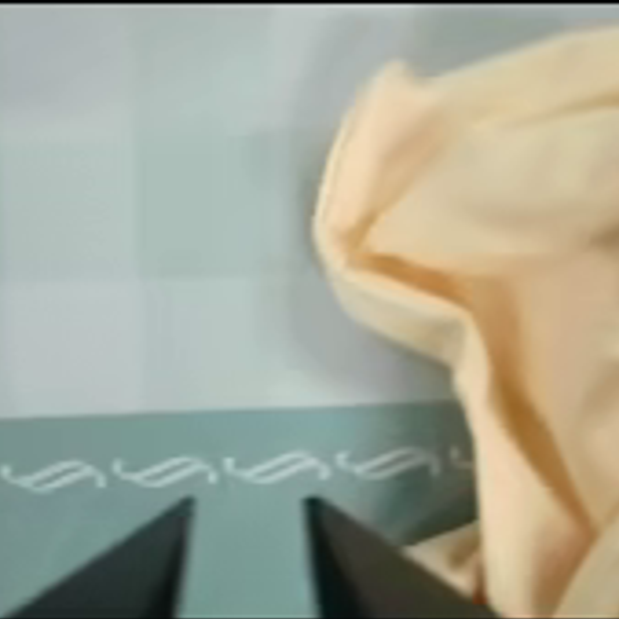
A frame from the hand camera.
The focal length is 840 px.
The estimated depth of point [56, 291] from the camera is 0.249 metres.
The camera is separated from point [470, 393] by 0.249 metres.
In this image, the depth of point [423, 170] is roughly 0.241 metres.
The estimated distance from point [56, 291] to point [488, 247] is 0.128 metres.
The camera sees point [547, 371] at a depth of 0.255 metres.
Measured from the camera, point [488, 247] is 0.248 metres away.
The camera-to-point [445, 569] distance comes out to 0.266 metres.
